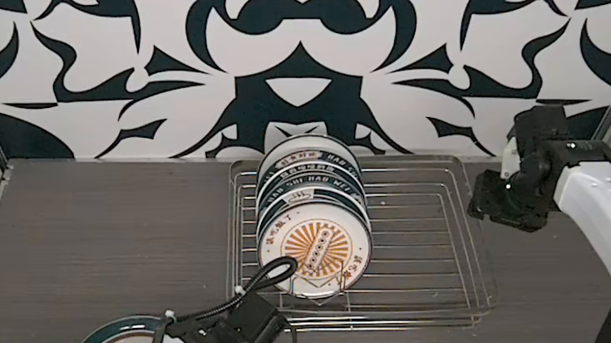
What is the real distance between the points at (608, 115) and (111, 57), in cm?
92.0
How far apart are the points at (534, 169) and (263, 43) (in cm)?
52.8
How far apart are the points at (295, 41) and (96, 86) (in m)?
0.37
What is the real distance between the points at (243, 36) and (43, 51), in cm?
34.5
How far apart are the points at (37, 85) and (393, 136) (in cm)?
67.1
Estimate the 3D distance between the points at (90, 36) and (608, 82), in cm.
92.2
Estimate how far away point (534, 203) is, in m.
0.81
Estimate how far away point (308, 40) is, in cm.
107.1
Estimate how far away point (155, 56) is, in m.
1.09
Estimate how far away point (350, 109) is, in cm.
118.2
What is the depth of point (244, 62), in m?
1.10
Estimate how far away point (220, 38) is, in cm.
106.7
